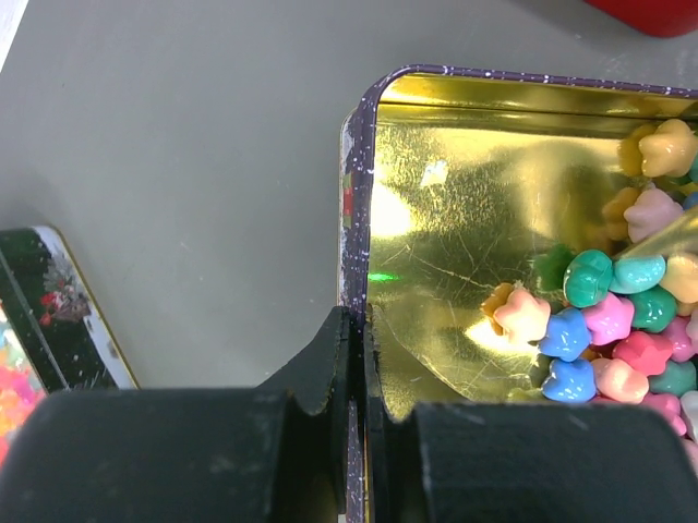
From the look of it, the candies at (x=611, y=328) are 7 in from the camera.
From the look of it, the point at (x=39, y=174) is 11 in from the camera.
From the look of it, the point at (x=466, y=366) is 8 in from the camera.
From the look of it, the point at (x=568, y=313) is 8 in from the camera.
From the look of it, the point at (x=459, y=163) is 7 in from the camera.
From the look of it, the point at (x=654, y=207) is 7 in from the camera.
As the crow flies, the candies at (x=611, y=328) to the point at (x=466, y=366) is 3 in.
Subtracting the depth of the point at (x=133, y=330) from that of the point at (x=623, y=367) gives -4 in.
